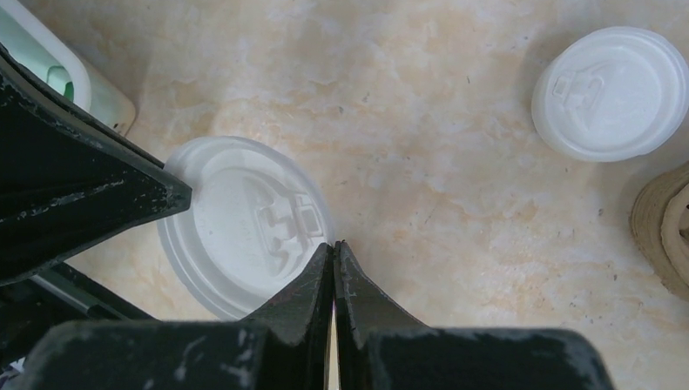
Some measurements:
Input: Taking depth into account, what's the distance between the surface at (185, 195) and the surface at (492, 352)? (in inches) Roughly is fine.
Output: The distance is about 6 in.
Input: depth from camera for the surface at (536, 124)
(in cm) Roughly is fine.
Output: The camera is 30 cm from the surface at (536, 124).
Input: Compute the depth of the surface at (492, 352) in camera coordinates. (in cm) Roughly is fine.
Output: Its depth is about 3 cm.
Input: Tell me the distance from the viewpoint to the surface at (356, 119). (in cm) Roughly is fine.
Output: Depth: 35 cm.
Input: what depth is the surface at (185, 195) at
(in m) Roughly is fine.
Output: Maybe 0.17 m.
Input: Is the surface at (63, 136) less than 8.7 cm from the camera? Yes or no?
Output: no
